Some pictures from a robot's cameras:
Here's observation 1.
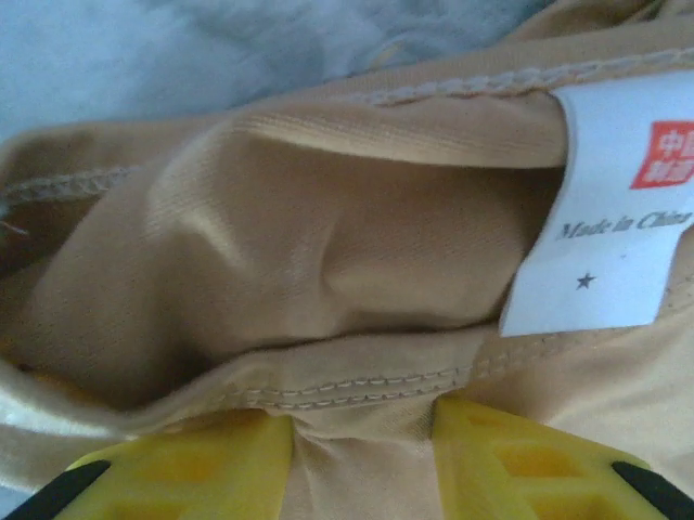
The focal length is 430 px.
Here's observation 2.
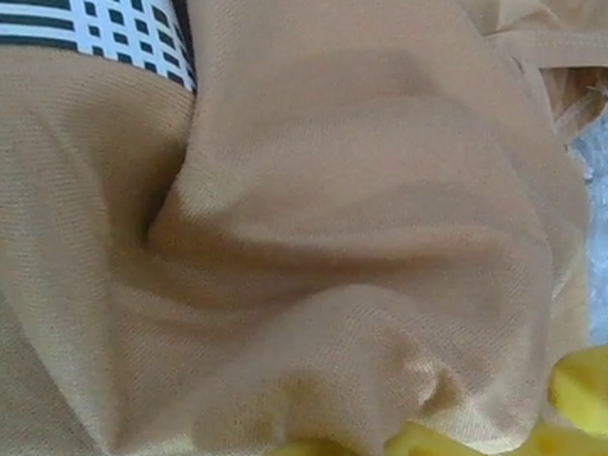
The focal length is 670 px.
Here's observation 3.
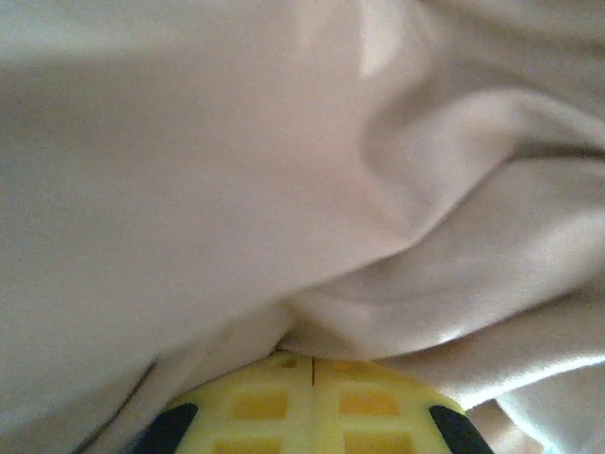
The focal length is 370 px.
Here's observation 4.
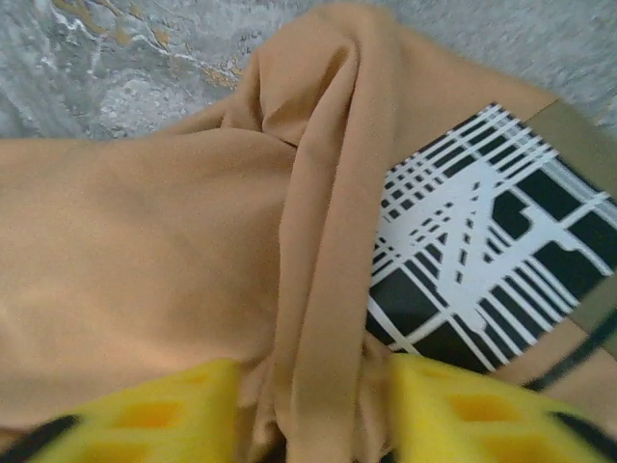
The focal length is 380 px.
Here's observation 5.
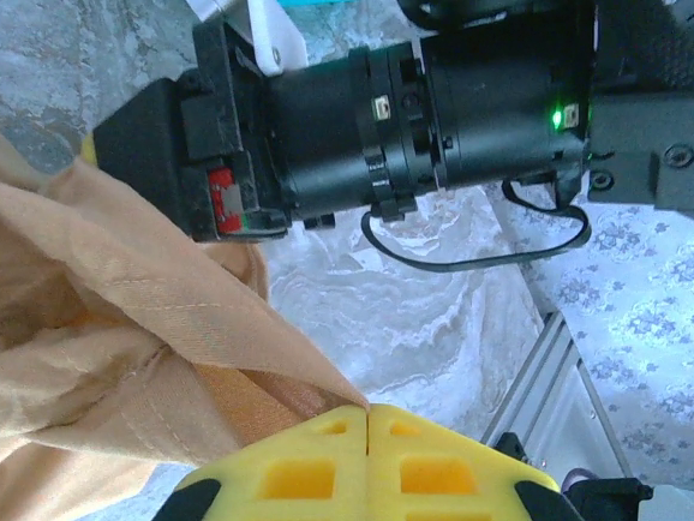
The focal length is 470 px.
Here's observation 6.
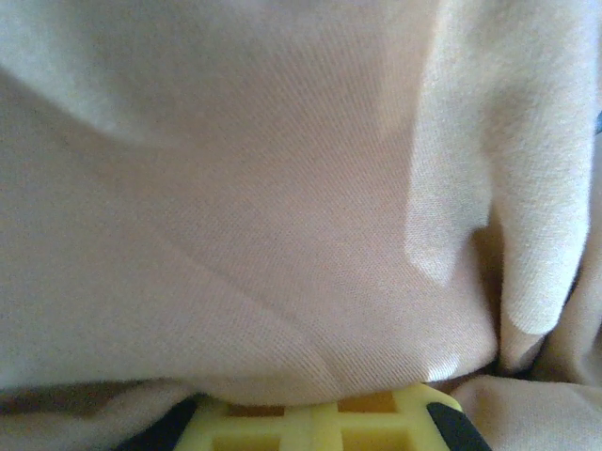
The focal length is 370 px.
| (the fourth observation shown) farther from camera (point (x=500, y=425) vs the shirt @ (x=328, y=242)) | shirt @ (x=328, y=242) |
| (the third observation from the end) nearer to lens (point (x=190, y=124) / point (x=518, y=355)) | point (x=518, y=355) |
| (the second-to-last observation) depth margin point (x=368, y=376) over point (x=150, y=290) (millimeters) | 236 |
